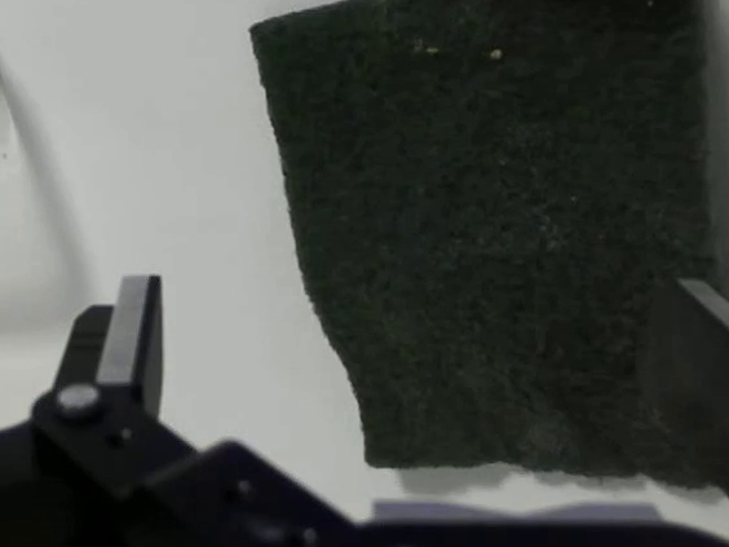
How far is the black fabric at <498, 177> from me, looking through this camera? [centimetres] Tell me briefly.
The black fabric at <498, 177> sits about 25.1 cm away.

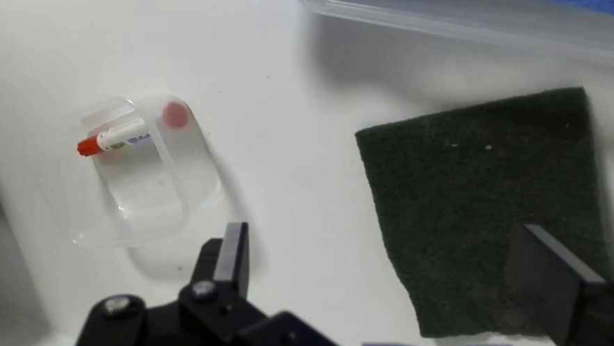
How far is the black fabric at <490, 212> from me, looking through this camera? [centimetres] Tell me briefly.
The black fabric at <490, 212> sits about 27.8 cm away.

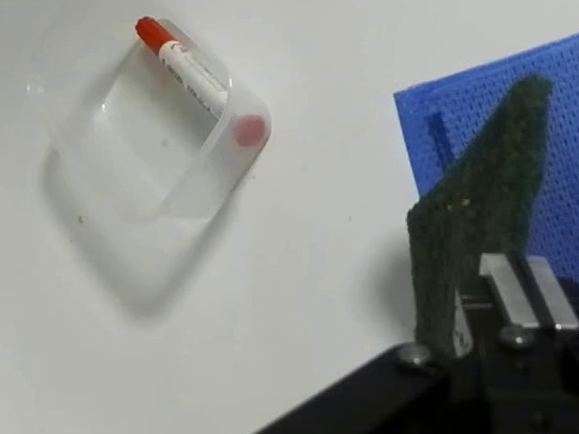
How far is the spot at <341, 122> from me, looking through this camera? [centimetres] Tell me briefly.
The spot at <341, 122> sits about 42.6 cm away.

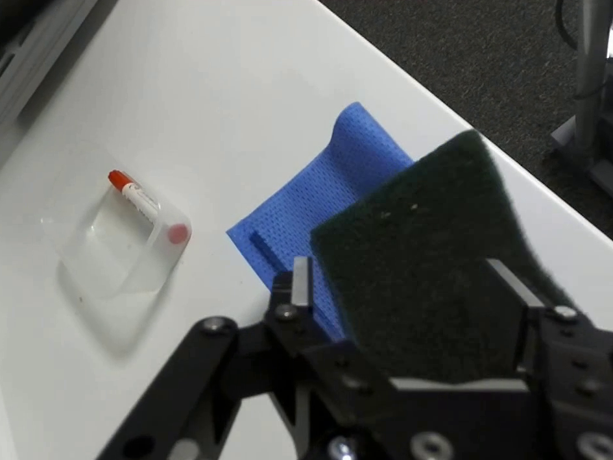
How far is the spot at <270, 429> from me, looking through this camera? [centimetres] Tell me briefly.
The spot at <270, 429> sits about 36.4 cm away.

